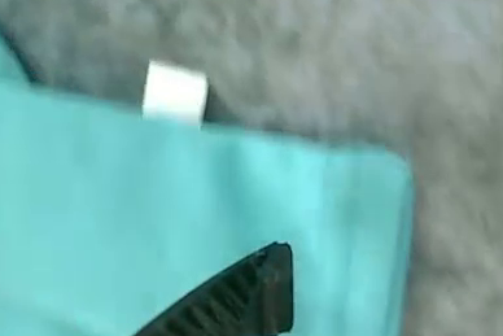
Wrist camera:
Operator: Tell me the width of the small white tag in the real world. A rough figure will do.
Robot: 15 mm.
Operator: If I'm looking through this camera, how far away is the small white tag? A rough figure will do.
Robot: 136 mm.
